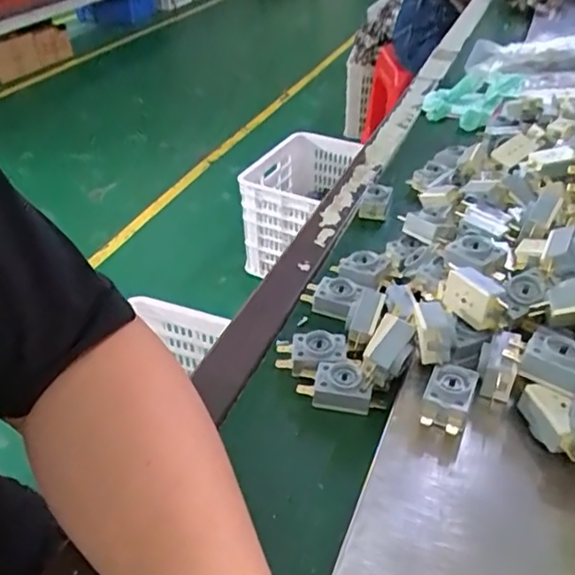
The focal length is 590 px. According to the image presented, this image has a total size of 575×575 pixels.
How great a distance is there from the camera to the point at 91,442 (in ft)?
0.946

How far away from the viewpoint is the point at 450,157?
24.55 inches

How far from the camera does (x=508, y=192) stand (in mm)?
485

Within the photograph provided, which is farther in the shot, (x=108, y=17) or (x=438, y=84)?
(x=438, y=84)

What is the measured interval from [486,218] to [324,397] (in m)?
0.213

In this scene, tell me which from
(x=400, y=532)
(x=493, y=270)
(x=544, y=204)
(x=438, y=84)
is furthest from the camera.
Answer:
(x=438, y=84)

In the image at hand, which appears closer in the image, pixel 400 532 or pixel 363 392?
pixel 400 532

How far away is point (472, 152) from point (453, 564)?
440 mm

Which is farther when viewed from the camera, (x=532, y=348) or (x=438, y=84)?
(x=438, y=84)

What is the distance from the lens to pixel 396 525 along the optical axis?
295 millimetres

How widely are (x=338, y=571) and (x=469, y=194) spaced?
34.2 centimetres

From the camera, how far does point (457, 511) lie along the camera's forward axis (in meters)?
0.302

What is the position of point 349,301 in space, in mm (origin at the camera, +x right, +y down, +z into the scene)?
(47, 10, 443)

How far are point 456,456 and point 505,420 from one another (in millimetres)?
50

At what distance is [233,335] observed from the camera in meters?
0.495

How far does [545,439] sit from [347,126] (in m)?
2.127

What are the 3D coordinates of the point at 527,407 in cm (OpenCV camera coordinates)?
(13.7, 6.9, 33.5)

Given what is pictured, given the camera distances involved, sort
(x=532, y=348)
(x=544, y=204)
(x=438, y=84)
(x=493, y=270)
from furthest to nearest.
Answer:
(x=438, y=84) → (x=544, y=204) → (x=493, y=270) → (x=532, y=348)

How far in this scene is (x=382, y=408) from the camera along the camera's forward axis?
378 mm

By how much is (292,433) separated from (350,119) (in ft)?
6.678

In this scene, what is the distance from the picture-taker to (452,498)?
0.306m

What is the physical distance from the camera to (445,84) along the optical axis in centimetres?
93.1

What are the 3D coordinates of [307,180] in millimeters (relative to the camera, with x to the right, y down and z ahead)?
(71, -381, 2075)
